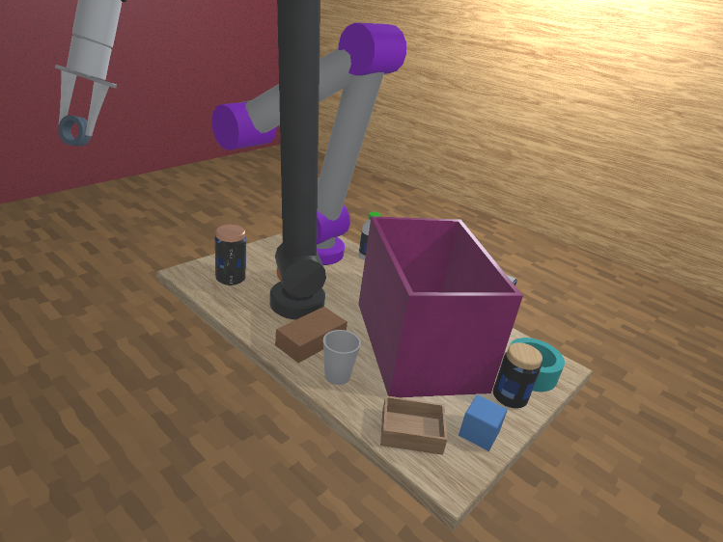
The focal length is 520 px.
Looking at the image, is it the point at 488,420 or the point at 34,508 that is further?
the point at 34,508

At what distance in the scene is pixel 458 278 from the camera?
3.632ft

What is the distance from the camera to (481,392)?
969mm

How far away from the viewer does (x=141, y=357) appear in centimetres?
212.6

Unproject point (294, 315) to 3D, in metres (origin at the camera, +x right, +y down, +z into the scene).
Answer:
(-0.140, 0.095, 1.091)

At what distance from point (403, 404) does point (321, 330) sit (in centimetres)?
22.5

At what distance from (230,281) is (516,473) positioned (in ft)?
4.233

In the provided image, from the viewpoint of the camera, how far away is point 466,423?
33.54 inches

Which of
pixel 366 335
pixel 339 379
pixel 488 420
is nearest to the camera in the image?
pixel 488 420

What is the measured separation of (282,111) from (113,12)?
29.3 cm

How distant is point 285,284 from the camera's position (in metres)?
1.054

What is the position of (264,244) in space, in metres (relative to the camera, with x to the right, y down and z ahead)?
(-0.259, -0.070, 1.376)

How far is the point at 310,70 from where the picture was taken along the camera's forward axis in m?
0.873

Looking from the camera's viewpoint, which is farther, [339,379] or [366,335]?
[366,335]

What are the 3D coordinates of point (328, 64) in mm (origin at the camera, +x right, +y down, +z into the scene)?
(-67, -421, 1054)

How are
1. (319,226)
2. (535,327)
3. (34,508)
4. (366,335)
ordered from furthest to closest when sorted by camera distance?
(535,327) → (34,508) → (319,226) → (366,335)

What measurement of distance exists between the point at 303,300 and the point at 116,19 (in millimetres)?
602

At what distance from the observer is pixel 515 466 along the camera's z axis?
1.872 metres

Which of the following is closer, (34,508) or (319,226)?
(319,226)

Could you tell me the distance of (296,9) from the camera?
2.683 feet

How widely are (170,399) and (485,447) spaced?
144.5 centimetres

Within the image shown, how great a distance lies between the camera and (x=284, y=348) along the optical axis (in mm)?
999

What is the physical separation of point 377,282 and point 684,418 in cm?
190.4
